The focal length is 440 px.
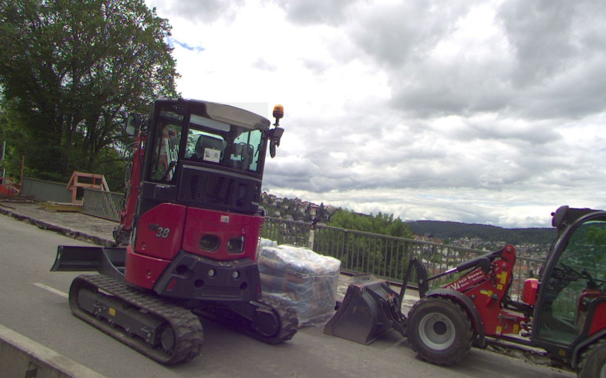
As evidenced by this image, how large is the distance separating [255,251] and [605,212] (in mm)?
3751

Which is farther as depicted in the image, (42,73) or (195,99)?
(42,73)

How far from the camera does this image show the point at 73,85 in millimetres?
24846

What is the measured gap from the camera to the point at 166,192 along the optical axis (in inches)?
174

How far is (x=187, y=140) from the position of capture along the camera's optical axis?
446cm

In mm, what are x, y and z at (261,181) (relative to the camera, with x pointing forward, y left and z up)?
(4722, 453, 77)

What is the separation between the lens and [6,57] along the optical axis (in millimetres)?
22479

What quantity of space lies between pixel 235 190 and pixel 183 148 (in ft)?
2.16

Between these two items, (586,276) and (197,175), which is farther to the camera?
(586,276)

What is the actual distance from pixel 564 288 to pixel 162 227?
435 cm

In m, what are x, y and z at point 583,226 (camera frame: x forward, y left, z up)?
(4.88, -3.06, -0.40)

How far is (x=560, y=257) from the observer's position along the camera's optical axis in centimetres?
482

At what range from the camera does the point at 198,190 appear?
442cm

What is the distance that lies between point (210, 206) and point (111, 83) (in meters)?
20.8

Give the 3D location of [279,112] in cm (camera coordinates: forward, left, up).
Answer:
(494, 28, 82)

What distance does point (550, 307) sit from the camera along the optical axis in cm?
499

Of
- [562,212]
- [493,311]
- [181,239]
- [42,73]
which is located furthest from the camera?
[42,73]

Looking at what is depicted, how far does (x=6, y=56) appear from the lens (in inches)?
896

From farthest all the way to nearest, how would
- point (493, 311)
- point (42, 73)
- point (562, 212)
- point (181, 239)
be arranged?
point (42, 73), point (493, 311), point (562, 212), point (181, 239)

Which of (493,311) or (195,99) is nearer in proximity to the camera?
(195,99)

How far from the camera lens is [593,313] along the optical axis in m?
4.67

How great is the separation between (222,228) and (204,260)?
37 cm

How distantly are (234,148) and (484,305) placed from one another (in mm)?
3639
